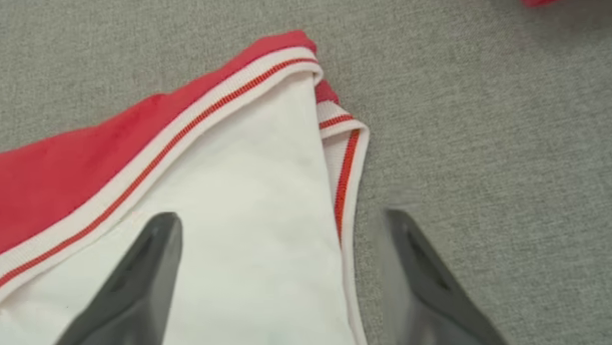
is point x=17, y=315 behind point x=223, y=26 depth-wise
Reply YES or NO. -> NO
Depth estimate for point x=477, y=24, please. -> 8.3 inches
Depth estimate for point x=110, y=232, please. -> 7.2 inches
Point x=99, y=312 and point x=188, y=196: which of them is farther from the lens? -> Point x=188, y=196
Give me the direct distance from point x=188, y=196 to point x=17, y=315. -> 3.1 inches
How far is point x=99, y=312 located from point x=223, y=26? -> 7.1 inches
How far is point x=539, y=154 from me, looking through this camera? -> 7.3 inches
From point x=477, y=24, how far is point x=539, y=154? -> 2.4 inches
